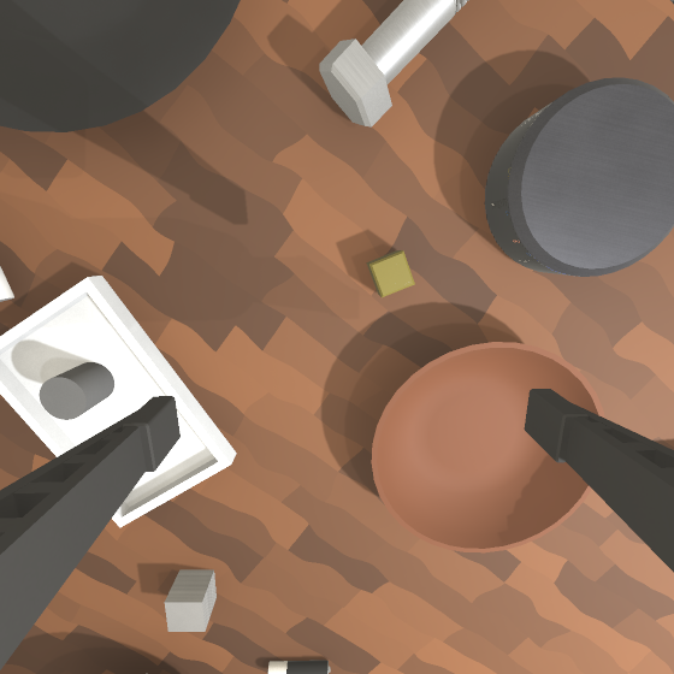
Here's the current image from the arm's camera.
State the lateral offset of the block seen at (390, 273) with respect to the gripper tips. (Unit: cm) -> 2.4 cm to the right
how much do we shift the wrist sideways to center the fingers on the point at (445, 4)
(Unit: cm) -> 4.3 cm to the right
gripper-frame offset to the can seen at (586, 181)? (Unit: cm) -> 10.8 cm to the right, then 7.6 cm up, then 7.3 cm forward
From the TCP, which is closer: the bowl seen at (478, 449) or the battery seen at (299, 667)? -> the bowl
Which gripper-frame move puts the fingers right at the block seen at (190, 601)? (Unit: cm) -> 9.6 cm to the left, then 17.1 cm down, then 7.9 cm forward
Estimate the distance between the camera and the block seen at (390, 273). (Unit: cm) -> 18.8 cm
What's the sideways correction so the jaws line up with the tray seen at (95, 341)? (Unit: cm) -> 14.3 cm to the left
